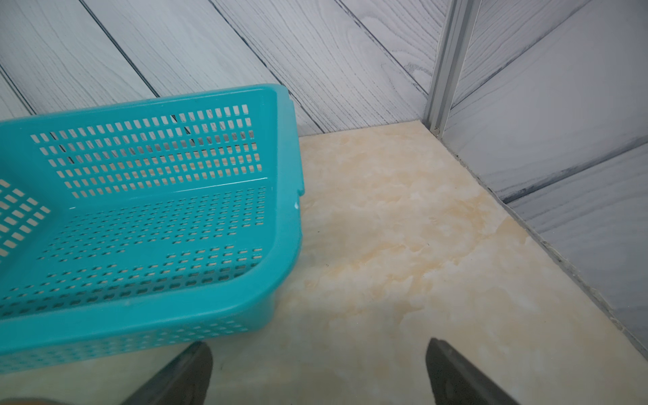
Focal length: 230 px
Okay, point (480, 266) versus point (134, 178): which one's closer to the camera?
point (480, 266)
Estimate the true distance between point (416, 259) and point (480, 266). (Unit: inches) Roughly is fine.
roughly 2 inches
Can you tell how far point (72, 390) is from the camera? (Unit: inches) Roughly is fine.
roughly 6 inches
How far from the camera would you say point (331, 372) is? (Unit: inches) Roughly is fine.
roughly 6 inches
